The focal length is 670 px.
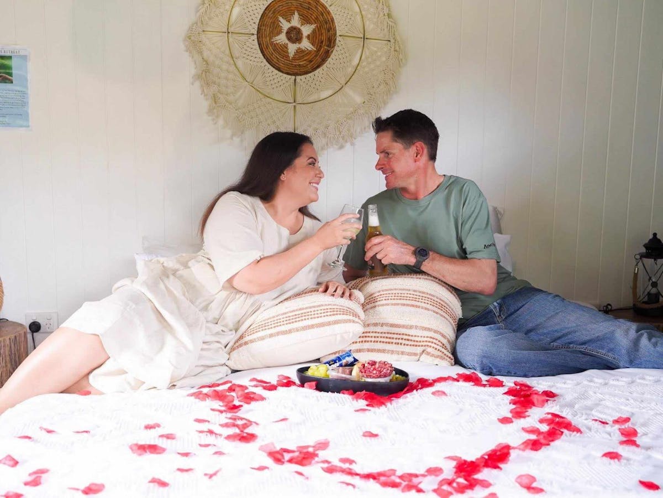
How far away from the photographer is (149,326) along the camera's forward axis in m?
1.93

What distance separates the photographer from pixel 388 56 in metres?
3.08

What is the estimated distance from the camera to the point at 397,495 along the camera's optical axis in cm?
116

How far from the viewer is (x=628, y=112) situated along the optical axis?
333 centimetres

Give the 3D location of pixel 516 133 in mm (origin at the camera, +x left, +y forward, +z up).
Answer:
(-896, 3244, 558)

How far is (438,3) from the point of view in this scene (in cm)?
311

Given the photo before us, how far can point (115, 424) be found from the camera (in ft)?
4.88

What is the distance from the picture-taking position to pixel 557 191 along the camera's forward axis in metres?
3.32

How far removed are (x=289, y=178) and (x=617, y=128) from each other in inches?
74.4

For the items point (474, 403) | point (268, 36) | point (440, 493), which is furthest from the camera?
point (268, 36)

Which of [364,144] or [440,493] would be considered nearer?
[440,493]

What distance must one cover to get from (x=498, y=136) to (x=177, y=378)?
6.69 ft

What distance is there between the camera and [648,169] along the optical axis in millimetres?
3373

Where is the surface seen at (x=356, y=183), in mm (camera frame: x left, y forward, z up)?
(-118, 3145, 308)

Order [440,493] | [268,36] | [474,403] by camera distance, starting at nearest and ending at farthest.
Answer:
[440,493]
[474,403]
[268,36]

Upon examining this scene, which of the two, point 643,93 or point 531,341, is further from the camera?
point 643,93

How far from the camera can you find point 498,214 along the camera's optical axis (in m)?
3.17

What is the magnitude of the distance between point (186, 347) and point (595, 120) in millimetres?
2394

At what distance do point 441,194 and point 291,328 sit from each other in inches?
33.9

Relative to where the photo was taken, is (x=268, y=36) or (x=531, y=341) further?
(x=268, y=36)

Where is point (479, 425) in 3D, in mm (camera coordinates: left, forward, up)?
(-337, 1521, -400)

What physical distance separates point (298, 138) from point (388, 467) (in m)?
1.38

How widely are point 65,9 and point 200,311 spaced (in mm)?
1602
